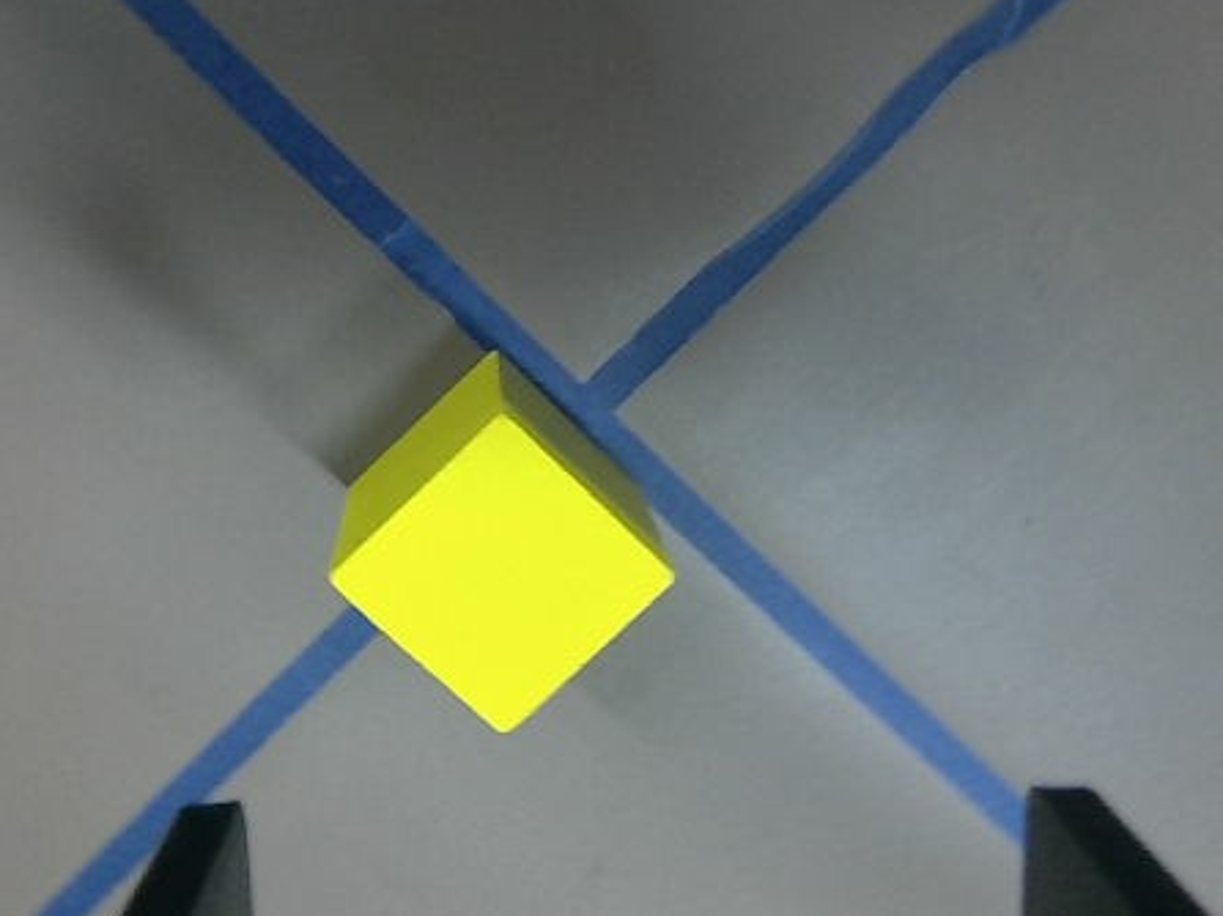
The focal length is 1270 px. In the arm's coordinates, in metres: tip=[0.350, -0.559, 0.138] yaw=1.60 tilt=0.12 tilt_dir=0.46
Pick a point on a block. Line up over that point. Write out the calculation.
Block: pixel (500, 547)
Spot straight below the gripper: (570, 557)
Error right in the picture ≈ -0.014 m
Error up in the picture ≈ 0.003 m
Picture right, in the arm's axes = (cos(yaw), sin(yaw)) = (cos(1.60), sin(1.60)) = (-0.029, 1.000)
Picture up, in the arm's axes = (-sin(yaw), cos(yaw)) = (-1.000, -0.029)
Move = error right × picture right + error up × picture up = -0.014 × (-0.029, 1.000) + 0.003 × (-1.000, -0.029) = (-0.003, -0.014) m
New position = tip + move = (0.350, -0.559) + (-0.003, -0.014) = (0.347, -0.573) m
Distance to move = √((-0.003)² + (-0.014)²) = 0.014 m
Lined up before moving (within 0.02 m)? 0.014 < 0.02, so yes
